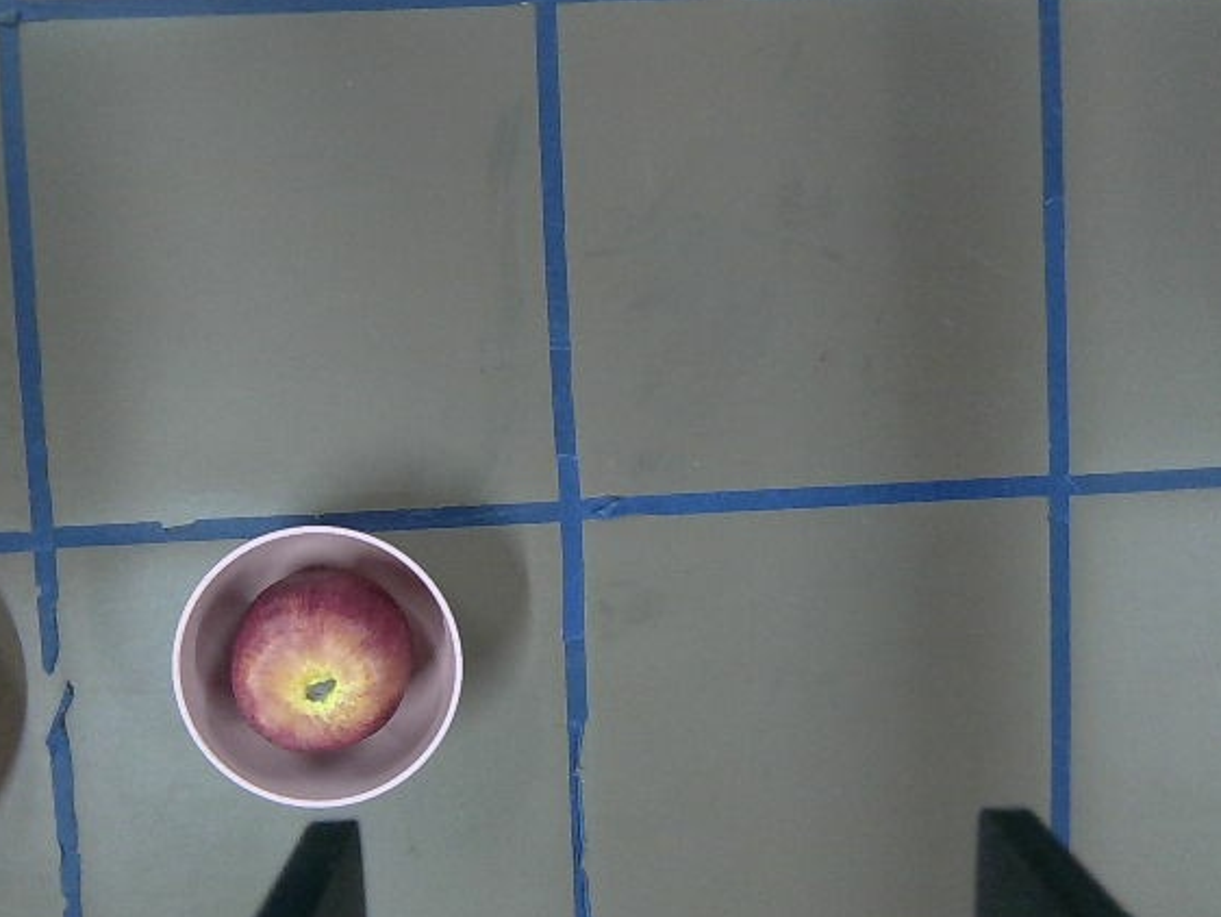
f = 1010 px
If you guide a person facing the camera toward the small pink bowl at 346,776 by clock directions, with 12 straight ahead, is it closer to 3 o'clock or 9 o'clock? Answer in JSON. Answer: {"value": "3 o'clock"}
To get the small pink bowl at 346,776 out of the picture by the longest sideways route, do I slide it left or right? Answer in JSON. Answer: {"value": "right"}
